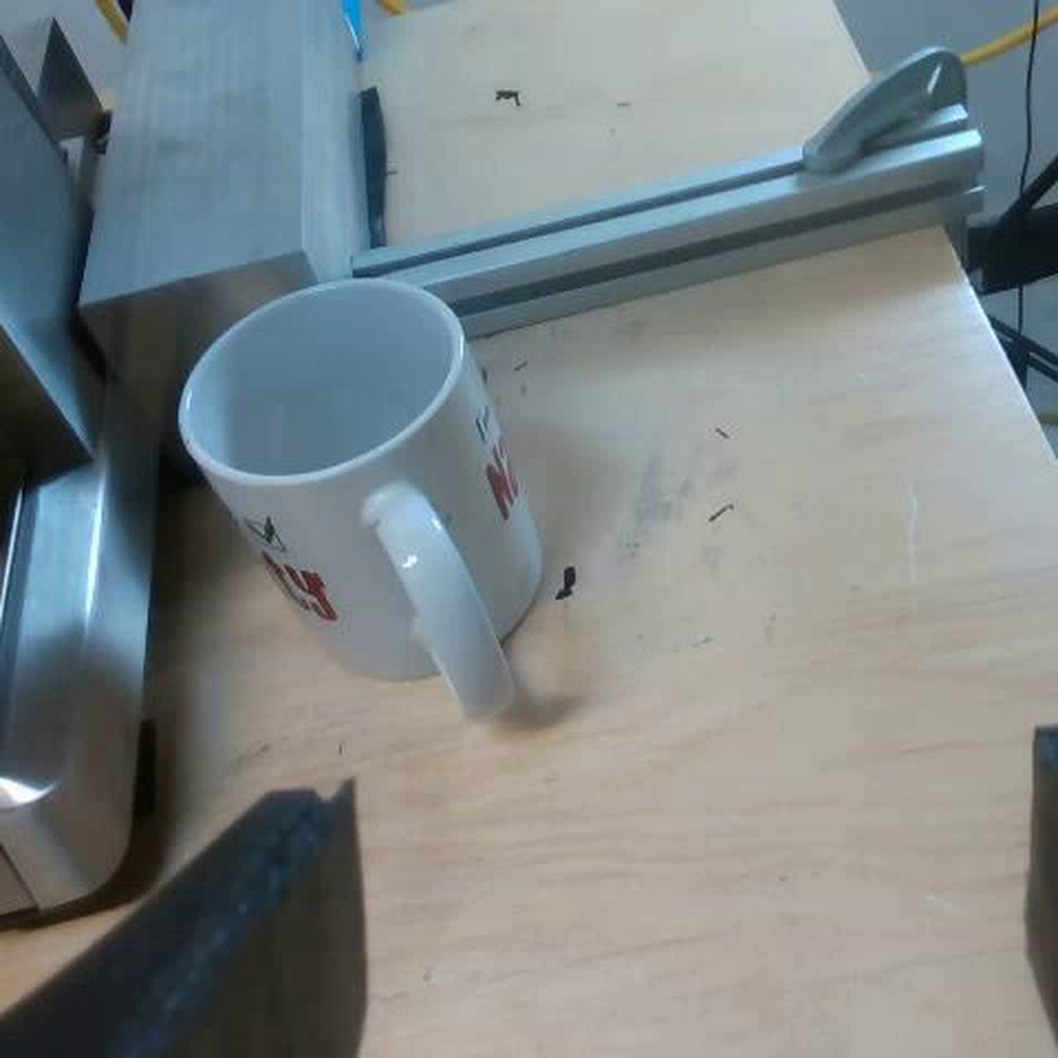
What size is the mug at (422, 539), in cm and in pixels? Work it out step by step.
Real size ≈ 13.4 cm
Endpoints: (270, 304), (512, 678)
Size in the image = √((512 - 270)² + (678 - 304)²) = 445 px
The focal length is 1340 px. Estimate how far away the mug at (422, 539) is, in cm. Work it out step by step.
Distance from the camera = focal length × real size / size in the image = 1340 × 13.4 / 445 = 40.4 cm
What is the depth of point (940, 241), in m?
0.517
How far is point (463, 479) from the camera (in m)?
0.379
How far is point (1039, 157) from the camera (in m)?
1.468
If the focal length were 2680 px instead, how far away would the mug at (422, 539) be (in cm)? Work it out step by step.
Distance from the camera = focal length × real size / size in the image = 2680 × 13.4 / 445 = 80.7 cm
